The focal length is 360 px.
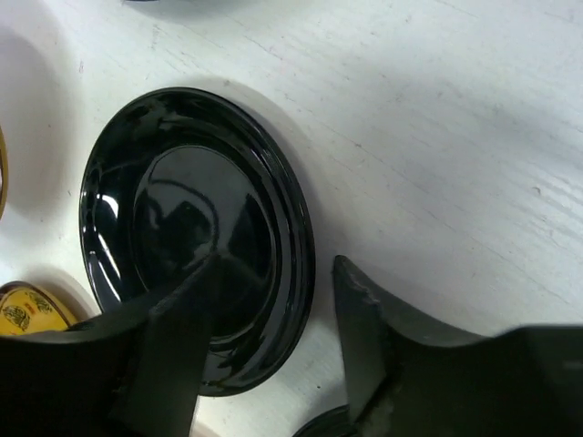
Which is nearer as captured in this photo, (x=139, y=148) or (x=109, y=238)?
(x=139, y=148)

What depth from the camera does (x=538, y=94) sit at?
110 millimetres

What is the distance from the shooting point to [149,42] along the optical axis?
18.3 cm

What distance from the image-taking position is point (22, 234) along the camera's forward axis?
0.269m

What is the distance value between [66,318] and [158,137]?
0.506ft

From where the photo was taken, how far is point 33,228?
261 mm

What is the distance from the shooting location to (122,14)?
0.189m

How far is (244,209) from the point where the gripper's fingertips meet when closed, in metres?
0.030

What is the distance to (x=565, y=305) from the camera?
0.374 feet

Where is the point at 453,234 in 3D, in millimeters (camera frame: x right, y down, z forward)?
(58, 4, 127)

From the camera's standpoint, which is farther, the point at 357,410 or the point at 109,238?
the point at 109,238

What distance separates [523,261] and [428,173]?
0.141 ft

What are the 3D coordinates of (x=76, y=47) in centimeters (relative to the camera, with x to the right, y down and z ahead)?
(-12.8, -10.5, 21.0)

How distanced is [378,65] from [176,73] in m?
0.102

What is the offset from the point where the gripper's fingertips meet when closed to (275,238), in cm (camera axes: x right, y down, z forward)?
(-0.1, -1.0, 0.5)

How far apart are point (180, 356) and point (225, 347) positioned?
4.03 inches

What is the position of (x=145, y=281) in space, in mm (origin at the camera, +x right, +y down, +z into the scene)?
(-83, 33, 202)

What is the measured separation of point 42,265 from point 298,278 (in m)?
0.219

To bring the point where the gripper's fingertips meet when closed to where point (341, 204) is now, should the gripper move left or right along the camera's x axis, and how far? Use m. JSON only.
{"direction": "right", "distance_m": 0.026}

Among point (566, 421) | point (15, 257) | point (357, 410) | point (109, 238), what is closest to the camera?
point (566, 421)

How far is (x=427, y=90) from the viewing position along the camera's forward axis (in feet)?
0.409

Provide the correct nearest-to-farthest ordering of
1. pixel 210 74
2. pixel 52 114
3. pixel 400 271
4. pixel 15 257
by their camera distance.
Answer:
1. pixel 400 271
2. pixel 210 74
3. pixel 52 114
4. pixel 15 257

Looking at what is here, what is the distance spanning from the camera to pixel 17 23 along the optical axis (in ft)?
0.768

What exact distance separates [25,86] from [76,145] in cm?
6.6

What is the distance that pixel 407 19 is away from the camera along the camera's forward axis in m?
0.124

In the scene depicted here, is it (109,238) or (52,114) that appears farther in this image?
(52,114)

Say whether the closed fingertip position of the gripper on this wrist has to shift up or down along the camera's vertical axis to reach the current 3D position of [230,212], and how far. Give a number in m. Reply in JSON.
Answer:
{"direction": "up", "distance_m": 0.022}
